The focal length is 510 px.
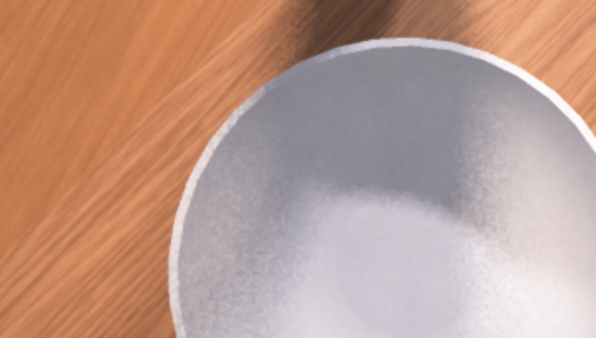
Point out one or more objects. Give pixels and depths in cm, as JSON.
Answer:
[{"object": "bowl", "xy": [402, 272], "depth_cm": 21.2}]

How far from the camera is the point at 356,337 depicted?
0.21 m

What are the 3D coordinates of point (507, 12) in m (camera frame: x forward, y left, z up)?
(0.227, -0.097, 0.074)

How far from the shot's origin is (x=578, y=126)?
163mm

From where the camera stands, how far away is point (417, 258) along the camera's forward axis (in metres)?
0.21

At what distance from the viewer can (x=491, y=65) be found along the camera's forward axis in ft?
0.57

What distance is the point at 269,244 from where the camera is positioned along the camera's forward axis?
21.5 cm

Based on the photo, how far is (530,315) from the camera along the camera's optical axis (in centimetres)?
18.7

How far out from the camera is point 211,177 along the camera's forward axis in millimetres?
194

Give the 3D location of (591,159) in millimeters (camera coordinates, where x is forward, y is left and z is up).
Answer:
(163, -104, 4)

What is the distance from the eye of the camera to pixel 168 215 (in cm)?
24.4
